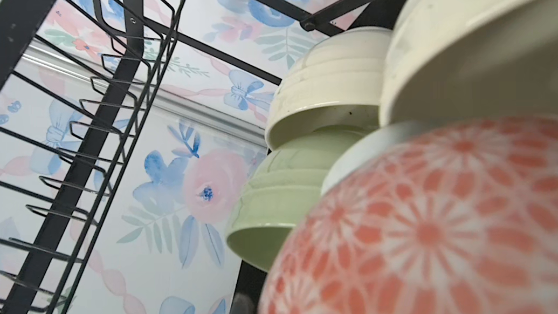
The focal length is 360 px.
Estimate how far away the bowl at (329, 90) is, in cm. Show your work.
Real size ≈ 4.2 cm
Opposite edges: (319, 42), (336, 124)
Size in pixels = √((336 - 319)² + (124 - 42)²) = 84 px
Distance from the camera = focal length × real size / size in pixels = 360 × 4.2 / 84 = 18.0 cm
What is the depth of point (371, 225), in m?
0.065
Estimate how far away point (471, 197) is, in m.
0.058
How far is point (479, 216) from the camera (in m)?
0.055
